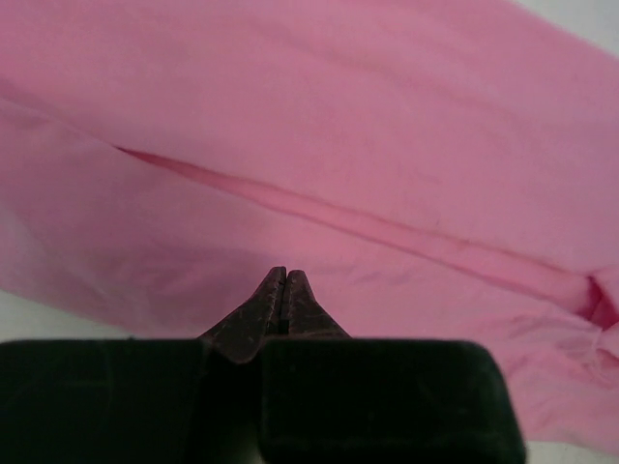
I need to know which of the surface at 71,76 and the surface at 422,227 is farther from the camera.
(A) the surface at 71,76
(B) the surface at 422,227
B
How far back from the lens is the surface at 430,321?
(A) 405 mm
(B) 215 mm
B
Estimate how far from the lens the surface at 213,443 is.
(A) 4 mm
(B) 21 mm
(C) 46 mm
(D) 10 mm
C
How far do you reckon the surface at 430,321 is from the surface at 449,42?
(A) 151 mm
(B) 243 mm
A
